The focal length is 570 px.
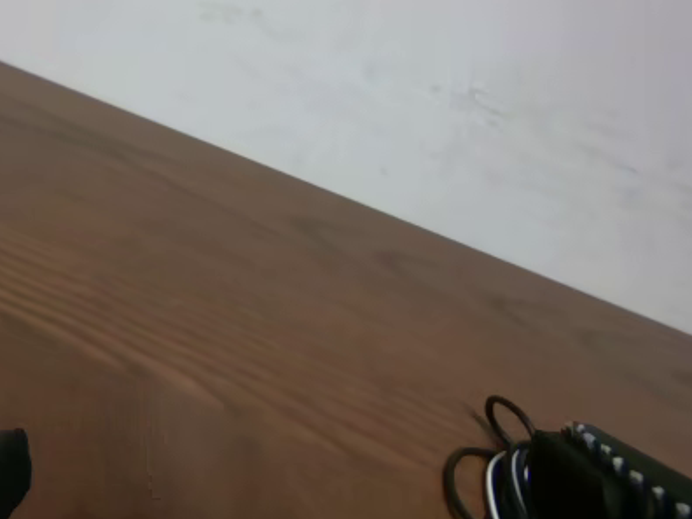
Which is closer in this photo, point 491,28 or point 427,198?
point 491,28

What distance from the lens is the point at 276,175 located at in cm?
60.6

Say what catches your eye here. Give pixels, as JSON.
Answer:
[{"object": "cables", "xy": [502, 483]}]

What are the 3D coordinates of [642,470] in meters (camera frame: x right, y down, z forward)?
(0.038, 0.028, 0.078)

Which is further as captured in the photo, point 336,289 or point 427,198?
point 427,198

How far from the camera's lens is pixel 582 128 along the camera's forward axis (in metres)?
0.58

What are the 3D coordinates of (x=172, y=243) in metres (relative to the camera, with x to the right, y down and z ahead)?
(-0.135, -0.012, 0.429)

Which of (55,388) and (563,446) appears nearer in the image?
(563,446)

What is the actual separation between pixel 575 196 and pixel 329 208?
0.25 m

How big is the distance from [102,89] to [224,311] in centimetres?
34.8

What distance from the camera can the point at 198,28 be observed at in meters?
0.55

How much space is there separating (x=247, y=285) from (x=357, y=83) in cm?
25.9

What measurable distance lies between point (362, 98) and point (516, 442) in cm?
35.2

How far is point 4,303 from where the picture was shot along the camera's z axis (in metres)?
0.31

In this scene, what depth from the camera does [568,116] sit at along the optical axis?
0.57 metres

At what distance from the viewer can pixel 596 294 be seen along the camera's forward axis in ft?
2.18

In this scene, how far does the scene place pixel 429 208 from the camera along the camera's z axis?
2.062 ft

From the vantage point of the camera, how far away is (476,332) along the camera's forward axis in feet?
1.62
